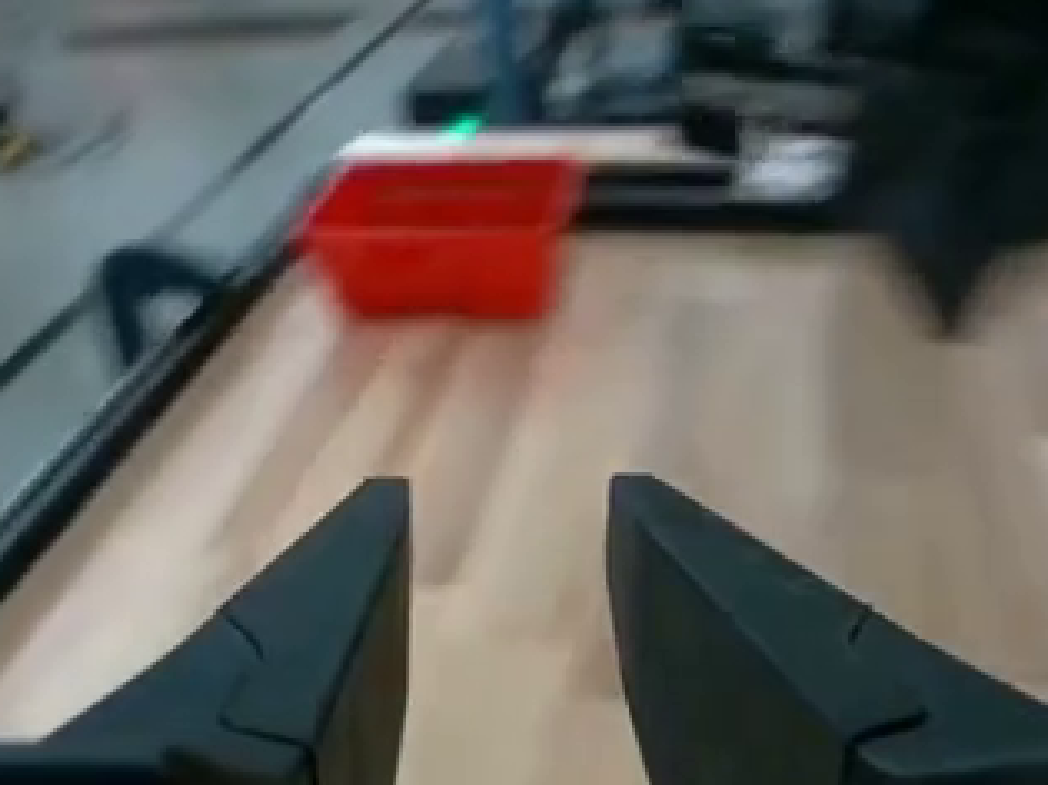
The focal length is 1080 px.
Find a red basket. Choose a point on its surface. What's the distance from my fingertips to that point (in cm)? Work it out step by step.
Where the fingertips would meet: pixel (522, 530), depth: about 11.0 cm
Red basket: pixel (434, 234), depth: about 57.8 cm
Forward = object depth - fingertip depth = 57.8 - 11.0 = 46.8 cm
Right of the fingertips: about -0.4 cm
Down from the fingertips: about -7.6 cm
Total distance = sqrt(forward^2 + right^2 + down^2) = sqrt(46.8^2 + (-0.4)^2 + (-7.6)^2) = 47.4 cm
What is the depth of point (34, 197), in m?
3.502
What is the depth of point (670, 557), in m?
0.086
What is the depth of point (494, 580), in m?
0.421
